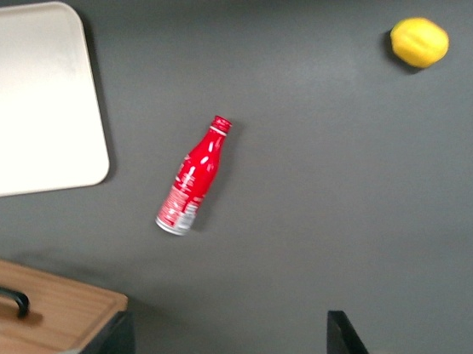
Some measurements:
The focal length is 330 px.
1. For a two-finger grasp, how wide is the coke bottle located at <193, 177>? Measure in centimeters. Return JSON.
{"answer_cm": 5.2}
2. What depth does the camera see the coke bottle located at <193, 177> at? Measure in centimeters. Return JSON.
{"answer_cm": 47.3}
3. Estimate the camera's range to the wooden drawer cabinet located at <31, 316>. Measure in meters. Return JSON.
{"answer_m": 0.436}
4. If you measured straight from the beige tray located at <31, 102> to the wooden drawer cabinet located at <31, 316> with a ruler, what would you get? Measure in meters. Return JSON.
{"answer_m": 0.321}
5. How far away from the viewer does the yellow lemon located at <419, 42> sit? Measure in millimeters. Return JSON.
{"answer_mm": 450}
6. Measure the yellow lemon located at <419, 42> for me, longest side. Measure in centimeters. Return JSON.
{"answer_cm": 8.2}
